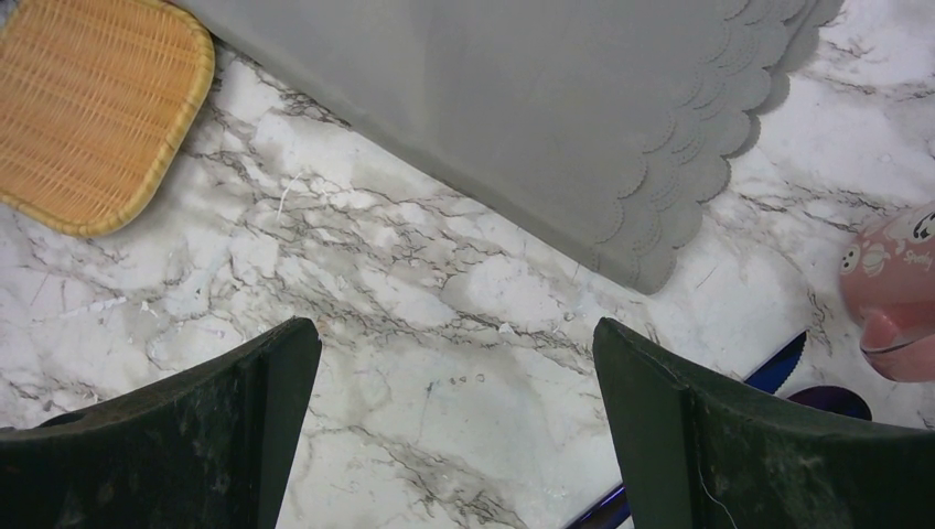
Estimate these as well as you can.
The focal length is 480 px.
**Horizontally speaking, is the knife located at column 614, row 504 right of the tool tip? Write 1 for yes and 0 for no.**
1

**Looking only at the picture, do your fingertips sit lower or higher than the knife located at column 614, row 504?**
higher

